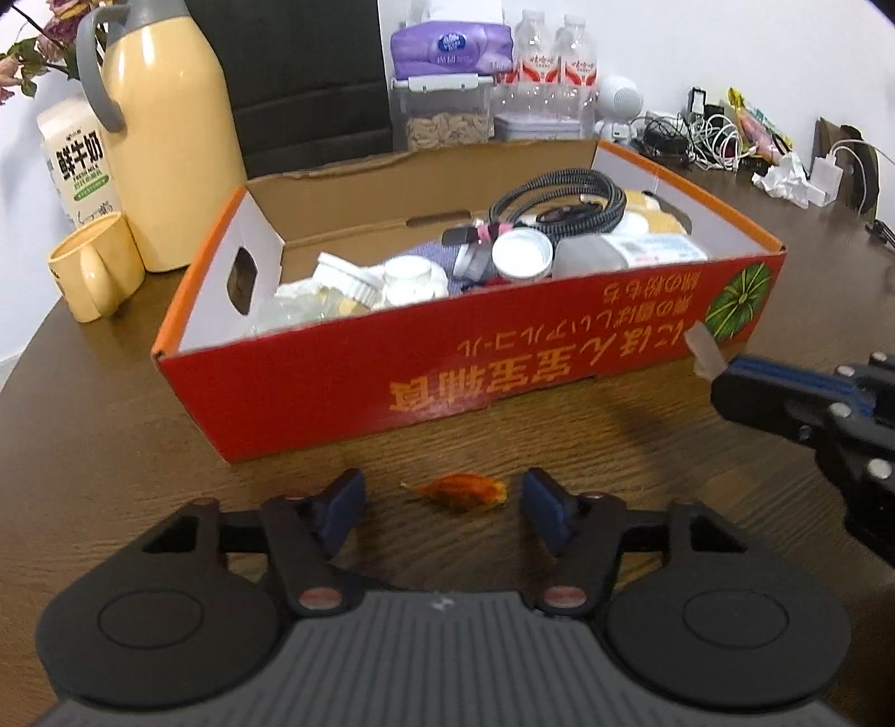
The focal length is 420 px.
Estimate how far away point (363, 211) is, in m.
0.338
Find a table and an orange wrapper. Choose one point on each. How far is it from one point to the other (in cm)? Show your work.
Table: at (113, 424), depth ~ 20.5 cm
Orange wrapper: at (458, 491), depth ~ 15.9 cm
Gap in the image plane ~ 21.9 cm
Depth gap = 20.5 - 15.9 = 4.6 cm
Distance = sqrt(gap in the image plane**2 + depth gap**2) = sqrt(21.9**2 + 4.6**2) = 22.4 cm
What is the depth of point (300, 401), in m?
0.163
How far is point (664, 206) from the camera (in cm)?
27.6
